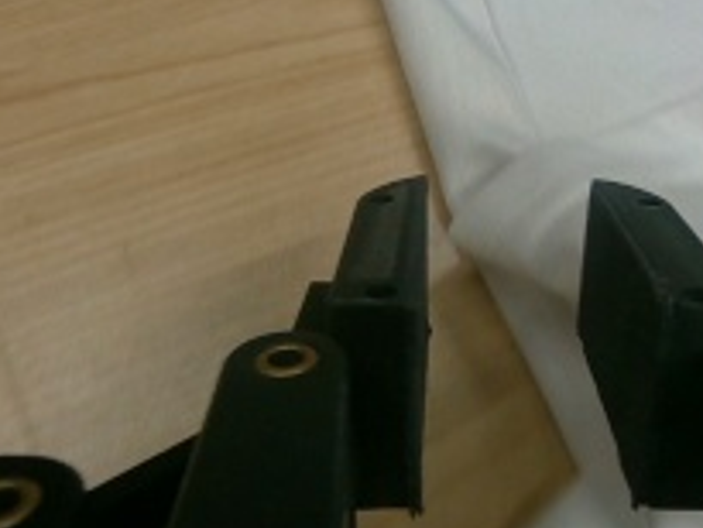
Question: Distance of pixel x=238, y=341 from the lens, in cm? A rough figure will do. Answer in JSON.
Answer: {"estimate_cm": 13}

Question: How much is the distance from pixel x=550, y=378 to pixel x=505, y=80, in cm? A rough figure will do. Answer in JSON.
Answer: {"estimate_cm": 7}

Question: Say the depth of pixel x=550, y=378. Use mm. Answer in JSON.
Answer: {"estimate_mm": 132}

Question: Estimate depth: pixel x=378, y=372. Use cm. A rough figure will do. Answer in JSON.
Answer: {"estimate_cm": 8}

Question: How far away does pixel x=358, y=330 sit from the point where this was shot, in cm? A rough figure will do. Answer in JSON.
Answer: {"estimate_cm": 8}

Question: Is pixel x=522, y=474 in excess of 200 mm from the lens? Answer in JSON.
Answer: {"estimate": false}

